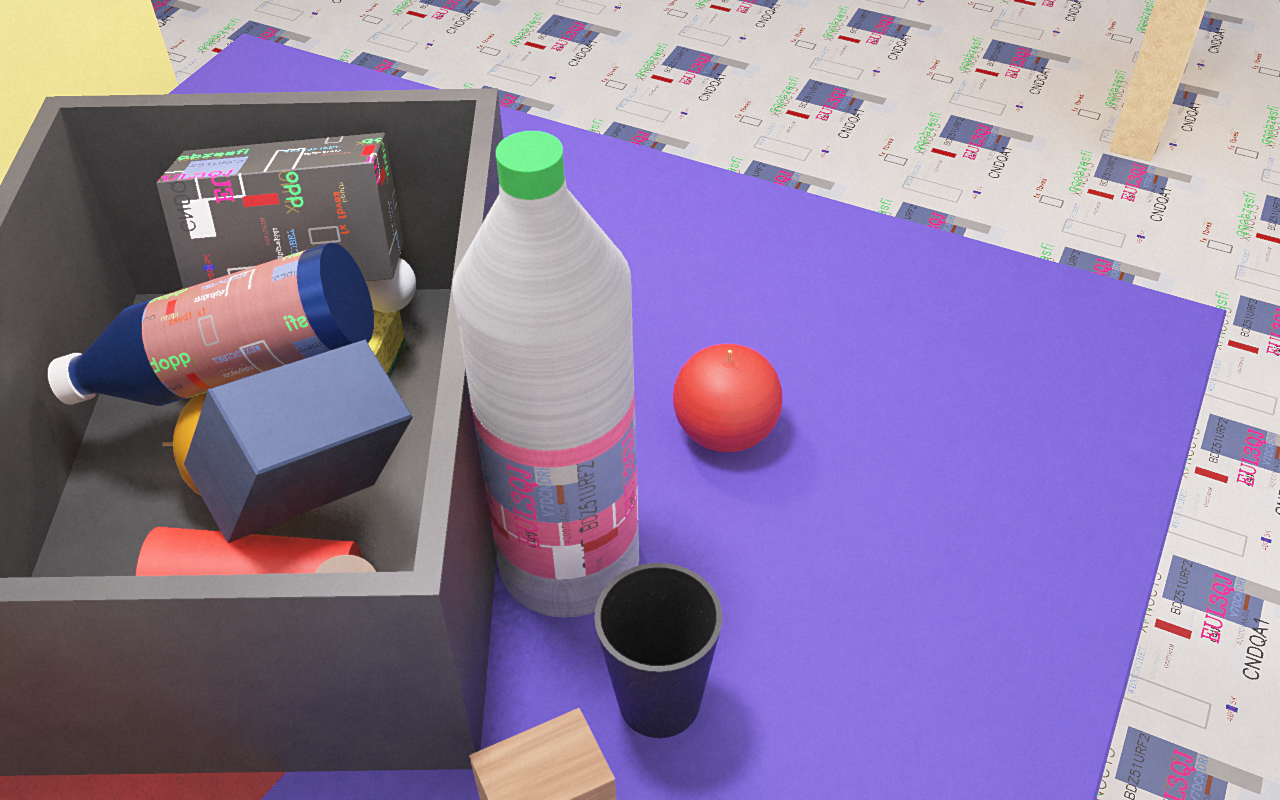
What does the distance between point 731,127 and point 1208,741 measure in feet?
4.782

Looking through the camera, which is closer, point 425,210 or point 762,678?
point 762,678

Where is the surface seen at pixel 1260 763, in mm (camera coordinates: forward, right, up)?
(1666, 794, -465)

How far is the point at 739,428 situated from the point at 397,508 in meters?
0.225

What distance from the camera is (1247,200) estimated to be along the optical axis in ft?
7.955

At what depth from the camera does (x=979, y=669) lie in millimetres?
755

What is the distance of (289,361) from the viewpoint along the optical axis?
76.8cm

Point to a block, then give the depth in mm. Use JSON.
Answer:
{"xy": [294, 438], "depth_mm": 697}

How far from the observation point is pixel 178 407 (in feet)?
2.952

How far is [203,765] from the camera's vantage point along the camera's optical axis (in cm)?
71.2

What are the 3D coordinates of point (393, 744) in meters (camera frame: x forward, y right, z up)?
(0.696, -0.132, -0.184)

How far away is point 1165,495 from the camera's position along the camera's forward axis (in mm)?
838

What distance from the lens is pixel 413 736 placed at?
68.9cm

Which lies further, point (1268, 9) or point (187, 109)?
point (1268, 9)

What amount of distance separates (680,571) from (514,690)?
13.2 centimetres

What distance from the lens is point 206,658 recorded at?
0.631 metres

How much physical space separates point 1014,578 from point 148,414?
0.584 metres

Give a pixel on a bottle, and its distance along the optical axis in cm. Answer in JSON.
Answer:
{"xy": [223, 330], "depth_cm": 75.5}

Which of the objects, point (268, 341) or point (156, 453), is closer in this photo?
point (268, 341)
